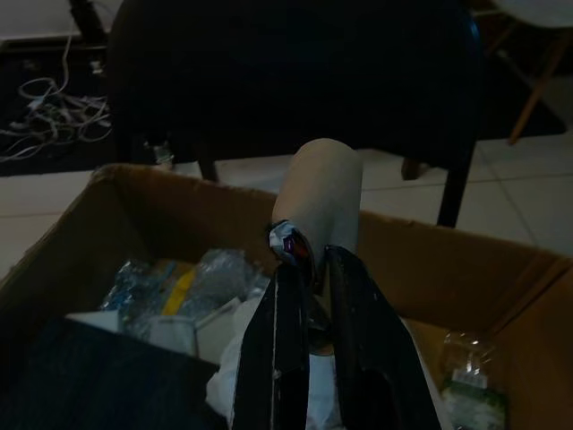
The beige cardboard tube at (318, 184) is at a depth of 0.12 metres.
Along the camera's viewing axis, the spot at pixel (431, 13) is 0.35 metres out.
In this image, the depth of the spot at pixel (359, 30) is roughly 0.37 metres.
